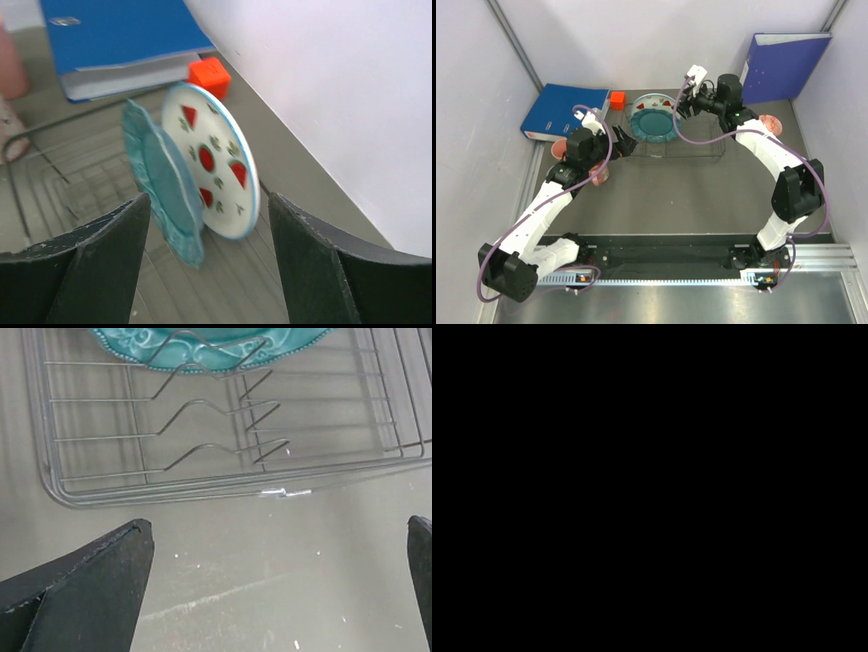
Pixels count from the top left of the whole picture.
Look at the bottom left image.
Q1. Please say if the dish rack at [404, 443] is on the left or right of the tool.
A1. right

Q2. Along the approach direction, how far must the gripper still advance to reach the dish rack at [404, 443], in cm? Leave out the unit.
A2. 30.1

